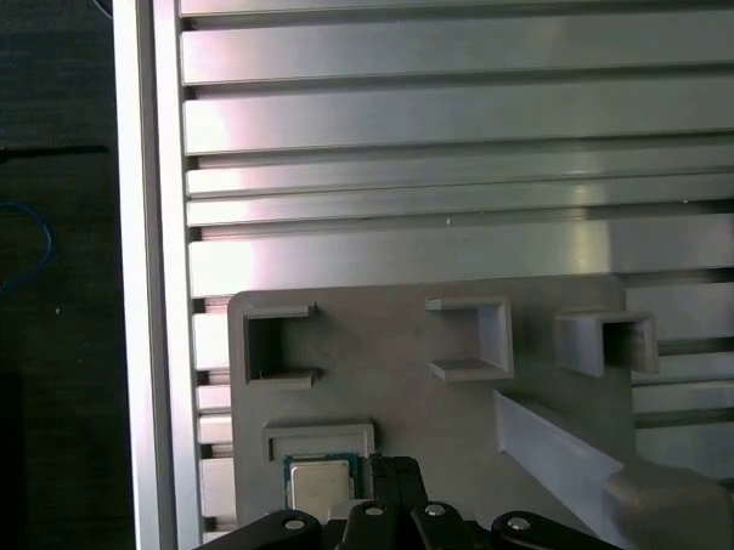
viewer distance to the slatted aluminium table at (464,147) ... 275 millimeters
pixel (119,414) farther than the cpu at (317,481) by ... 849 millimeters
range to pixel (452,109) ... 275 millimeters
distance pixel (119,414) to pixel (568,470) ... 1146 millimeters
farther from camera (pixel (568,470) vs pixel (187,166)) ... Pixel (187,166)
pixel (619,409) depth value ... 261 millimeters
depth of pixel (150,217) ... 267 millimeters
